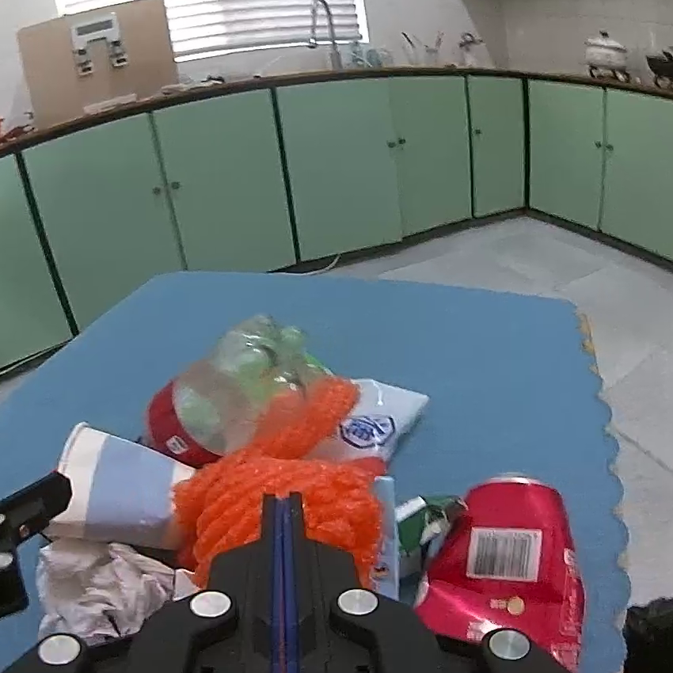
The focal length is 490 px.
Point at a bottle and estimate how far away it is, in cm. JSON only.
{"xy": [206, 412], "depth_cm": 26.9}
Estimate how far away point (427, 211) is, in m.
1.980
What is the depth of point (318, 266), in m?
1.902
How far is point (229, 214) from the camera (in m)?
1.637
